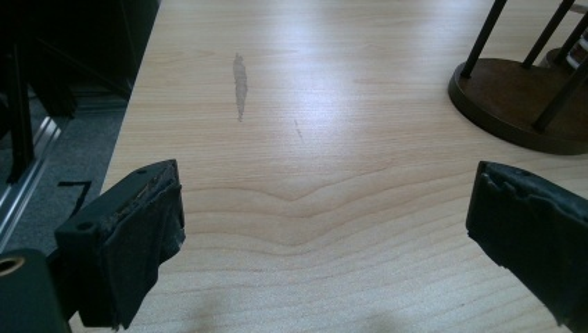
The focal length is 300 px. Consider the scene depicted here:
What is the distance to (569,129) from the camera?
190 millimetres

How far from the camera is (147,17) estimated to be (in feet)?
3.923

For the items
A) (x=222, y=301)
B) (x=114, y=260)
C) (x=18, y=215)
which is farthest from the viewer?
(x=18, y=215)

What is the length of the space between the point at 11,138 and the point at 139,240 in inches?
52.72

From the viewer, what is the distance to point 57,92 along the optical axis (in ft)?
3.867

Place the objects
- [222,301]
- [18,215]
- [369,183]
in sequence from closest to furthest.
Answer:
[222,301]
[369,183]
[18,215]

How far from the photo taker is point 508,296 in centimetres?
12.4

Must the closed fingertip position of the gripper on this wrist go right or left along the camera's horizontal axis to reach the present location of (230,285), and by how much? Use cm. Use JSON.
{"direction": "left", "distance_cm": 3.5}

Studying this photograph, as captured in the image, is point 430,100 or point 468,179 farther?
point 430,100

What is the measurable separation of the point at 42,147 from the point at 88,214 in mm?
1382

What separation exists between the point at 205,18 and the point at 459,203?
28.7cm

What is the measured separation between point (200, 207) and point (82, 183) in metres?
1.097

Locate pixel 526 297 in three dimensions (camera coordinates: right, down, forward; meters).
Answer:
(0.097, 0.054, 0.124)

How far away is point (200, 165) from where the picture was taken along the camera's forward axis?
0.164 m

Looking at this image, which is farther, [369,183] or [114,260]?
[369,183]

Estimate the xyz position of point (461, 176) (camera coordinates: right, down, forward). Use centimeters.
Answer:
(9.5, 0.6, 17.1)

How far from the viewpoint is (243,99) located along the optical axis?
0.211 m

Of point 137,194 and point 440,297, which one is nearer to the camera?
point 137,194

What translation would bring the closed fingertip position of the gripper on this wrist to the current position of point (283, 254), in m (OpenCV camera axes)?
(-0.014, 0.031, 0.017)

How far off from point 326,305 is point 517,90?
21.4 cm

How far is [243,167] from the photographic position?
165mm

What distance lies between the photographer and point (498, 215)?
3.04 inches

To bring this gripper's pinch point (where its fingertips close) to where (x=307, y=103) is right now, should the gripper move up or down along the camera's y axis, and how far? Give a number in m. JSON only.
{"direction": "up", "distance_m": 0.052}

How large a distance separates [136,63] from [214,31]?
115.8 cm

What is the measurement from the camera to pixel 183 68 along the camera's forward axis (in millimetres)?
234

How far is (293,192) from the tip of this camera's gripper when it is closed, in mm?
44

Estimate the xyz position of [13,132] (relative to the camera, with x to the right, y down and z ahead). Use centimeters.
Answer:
(-96.2, -11.8, 102.3)
